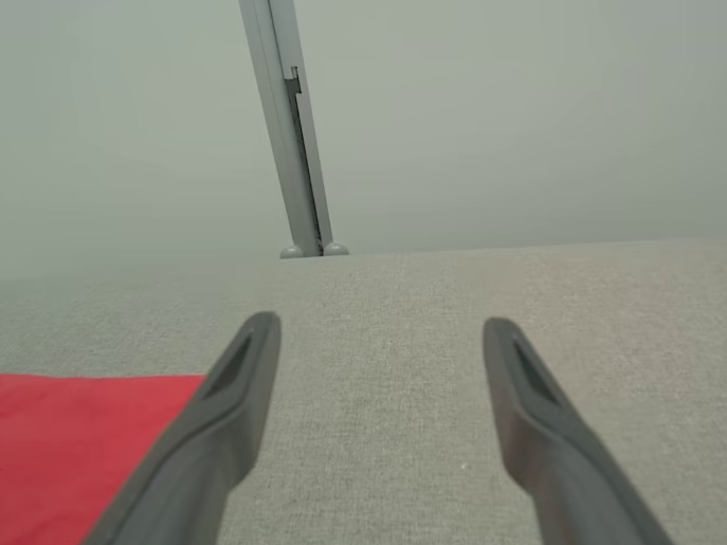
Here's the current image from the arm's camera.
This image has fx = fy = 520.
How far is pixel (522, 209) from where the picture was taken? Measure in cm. Maybe 73.5 centimeters.
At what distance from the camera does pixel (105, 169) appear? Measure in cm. Somewhere near 79.7 centimeters.
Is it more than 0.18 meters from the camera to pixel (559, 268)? yes
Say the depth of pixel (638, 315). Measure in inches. 13.9 inches, roughly.
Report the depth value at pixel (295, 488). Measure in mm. That's 262 millimeters.
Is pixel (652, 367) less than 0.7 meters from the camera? yes
